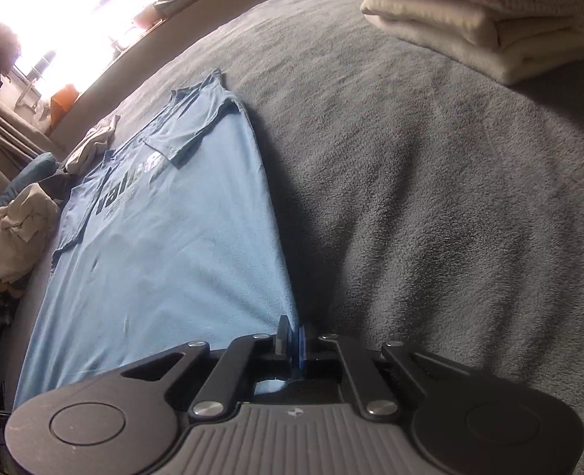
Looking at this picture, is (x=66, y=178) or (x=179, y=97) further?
(x=66, y=178)

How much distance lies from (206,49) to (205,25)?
90.0 centimetres

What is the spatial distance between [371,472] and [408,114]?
0.28 metres

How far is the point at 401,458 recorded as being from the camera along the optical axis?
41mm

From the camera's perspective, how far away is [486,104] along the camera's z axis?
0.712ft

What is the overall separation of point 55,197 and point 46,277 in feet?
1.02

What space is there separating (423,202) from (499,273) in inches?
3.01

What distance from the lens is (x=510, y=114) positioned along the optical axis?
20.1 centimetres

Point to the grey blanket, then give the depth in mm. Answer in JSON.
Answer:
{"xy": [438, 202], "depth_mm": 198}

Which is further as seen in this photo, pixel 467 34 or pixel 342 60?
pixel 342 60

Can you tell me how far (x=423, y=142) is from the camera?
0.23 metres

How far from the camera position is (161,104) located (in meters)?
0.61

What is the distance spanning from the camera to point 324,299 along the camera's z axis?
201mm

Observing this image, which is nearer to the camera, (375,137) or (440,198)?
(440,198)

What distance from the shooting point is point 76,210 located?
1.718 feet

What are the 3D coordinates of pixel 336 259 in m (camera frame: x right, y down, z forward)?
(0.032, 0.015, 0.213)

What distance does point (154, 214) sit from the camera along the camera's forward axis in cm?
35.6

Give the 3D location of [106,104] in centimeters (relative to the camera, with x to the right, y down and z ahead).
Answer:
(-113.2, -82.8, 144.2)
